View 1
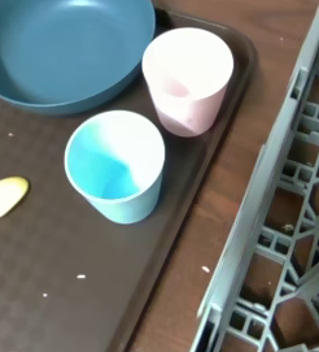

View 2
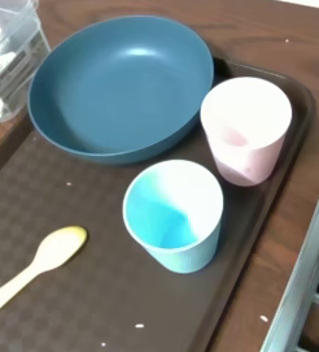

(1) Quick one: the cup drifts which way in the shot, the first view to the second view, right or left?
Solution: right
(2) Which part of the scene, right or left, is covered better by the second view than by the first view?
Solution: left
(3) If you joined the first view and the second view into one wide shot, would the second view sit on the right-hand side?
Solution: no
